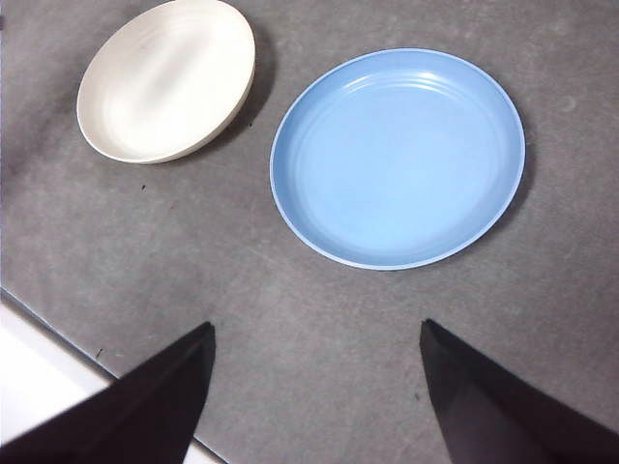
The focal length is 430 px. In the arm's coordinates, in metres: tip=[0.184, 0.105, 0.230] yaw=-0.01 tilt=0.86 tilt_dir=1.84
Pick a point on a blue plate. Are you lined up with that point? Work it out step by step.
Blue plate: at (398, 158)
Spot straight below the gripper: (404, 397)
Error right in the image ≈ 0.011 m
Error up in the image ≈ 0.188 m
Image right, in the arm's axes = (cos(yaw), sin(yaw)) = (cos(-0.01), sin(-0.01)) = (1.000, -0.010)
Image up, in the arm's axes = (-sin(yaw), cos(yaw)) = (0.010, 1.000)
Move = error right × image right + error up × image up = 0.011 × (1.000, -0.010) + 0.188 × (0.010, 1.000) = (0.013, 0.188) m
New position = tip + move = (0.184, 0.105) + (0.013, 0.188) = (0.197, 0.293) m
Length of the move = √(0.013² + 0.188²) = 0.188 m
Lined up (within 0.02 m)? 0.188 ≥ 0.02, so no
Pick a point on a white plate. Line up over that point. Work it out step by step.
White plate: at (166, 79)
Spot straight below the gripper: (404, 397)
Error right in the image ≈ -0.225 m
Error up in the image ≈ 0.320 m
Image right, in the arm's axes = (cos(yaw), sin(yaw)) = (cos(-0.01), sin(-0.01)) = (1.000, -0.010)
Image up, in the arm's axes = (-sin(yaw), cos(yaw)) = (0.010, 1.000)
Move = error right × image right + error up × image up = -0.225 × (1.000, -0.010) + 0.320 × (0.010, 1.000) = (-0.222, 0.322) m
New position = tip + move = (0.184, 0.105) + (-0.222, 0.322) = (-0.038, 0.427) m
Length of the move = √((-0.222)² + 0.322²) = 0.391 m
Lined up before the move (within 0.02 m)? 0.391 ≥ 0.02, so no
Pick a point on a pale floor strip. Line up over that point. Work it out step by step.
Pale floor strip: at (39, 382)
Spot straight below the gripper: (404, 397)
Error right in the image ≈ -0.313 m
Error up in the image ≈ 0.015 m
Image right, in the arm's axes = (cos(yaw), sin(yaw)) = (cos(-0.01), sin(-0.01)) = (1.000, -0.010)
Image up, in the arm's axes = (-sin(yaw), cos(yaw)) = (0.010, 1.000)
Move = error right × image right + error up × image up = -0.313 × (1.000, -0.010) + 0.015 × (0.010, 1.000) = (-0.313, 0.018) m
New position = tip + move = (0.184, 0.105) + (-0.313, 0.018) = (-0.129, 0.123) m
Length of the move = √((-0.313)² + 0.018²) = 0.314 m
Lined up before the move (within 0.02 m)? 0.314 ≥ 0.02, so no
